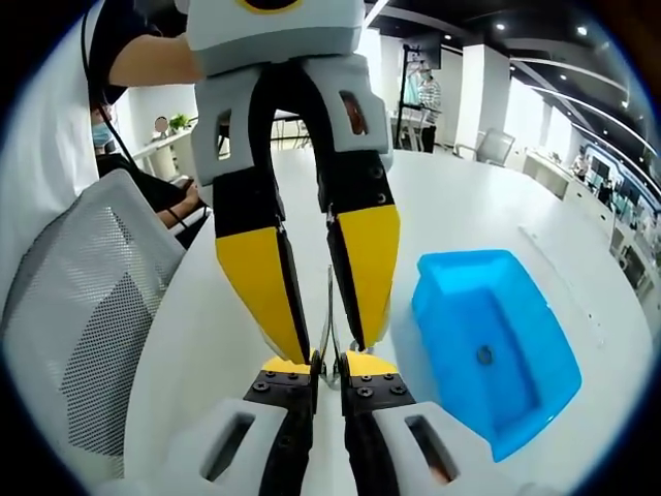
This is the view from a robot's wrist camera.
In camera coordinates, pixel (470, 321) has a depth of seven inches.
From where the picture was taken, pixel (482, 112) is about one hundred two inches away.
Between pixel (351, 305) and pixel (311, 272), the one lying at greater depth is pixel (311, 272).
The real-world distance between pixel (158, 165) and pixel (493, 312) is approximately one hundred fifty-one inches.
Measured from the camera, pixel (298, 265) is nine inches away.
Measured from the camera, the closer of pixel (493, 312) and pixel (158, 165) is pixel (493, 312).
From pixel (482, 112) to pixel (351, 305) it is one hundred seventy-seven inches.
